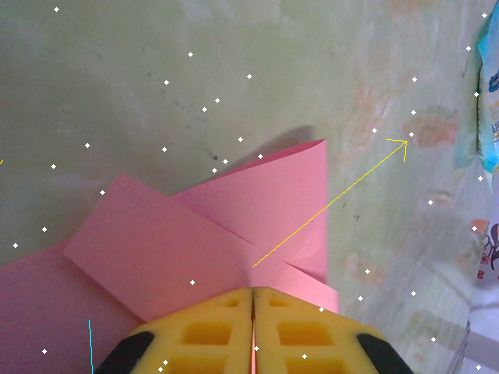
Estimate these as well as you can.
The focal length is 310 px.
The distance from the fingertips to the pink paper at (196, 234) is 3.0 cm.
